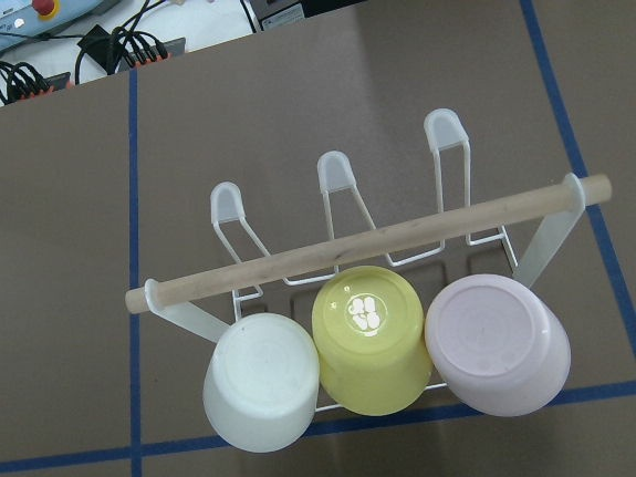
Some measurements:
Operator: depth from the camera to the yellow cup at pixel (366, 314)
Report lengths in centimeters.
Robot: Approximately 25.9 cm.
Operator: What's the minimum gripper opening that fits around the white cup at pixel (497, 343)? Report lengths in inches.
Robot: Approximately 3.0 in.
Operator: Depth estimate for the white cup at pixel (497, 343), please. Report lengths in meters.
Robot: Approximately 0.238 m.
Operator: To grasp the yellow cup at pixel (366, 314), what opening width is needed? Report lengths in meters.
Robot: Approximately 0.053 m.
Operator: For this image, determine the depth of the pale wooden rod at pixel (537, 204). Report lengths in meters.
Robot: Approximately 0.241 m.
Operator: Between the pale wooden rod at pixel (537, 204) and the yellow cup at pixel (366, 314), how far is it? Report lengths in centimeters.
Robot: Approximately 9.6 cm.
